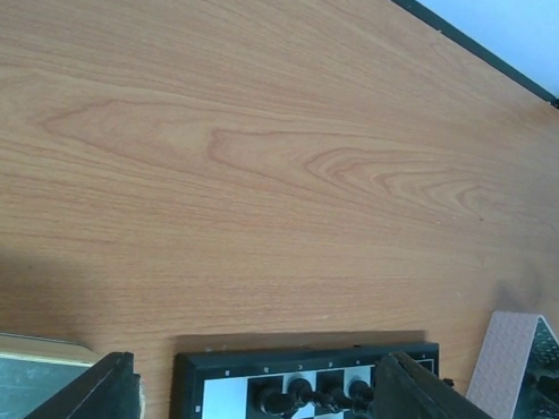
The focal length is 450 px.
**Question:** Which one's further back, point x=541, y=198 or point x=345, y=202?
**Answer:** point x=541, y=198

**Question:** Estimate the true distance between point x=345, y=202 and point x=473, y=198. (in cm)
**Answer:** 23.2

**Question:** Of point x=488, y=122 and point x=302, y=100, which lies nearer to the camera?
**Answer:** point x=302, y=100

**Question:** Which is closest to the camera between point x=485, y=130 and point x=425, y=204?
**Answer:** point x=425, y=204

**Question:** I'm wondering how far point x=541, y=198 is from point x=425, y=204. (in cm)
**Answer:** 31.7

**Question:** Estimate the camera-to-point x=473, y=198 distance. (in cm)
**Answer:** 54.5

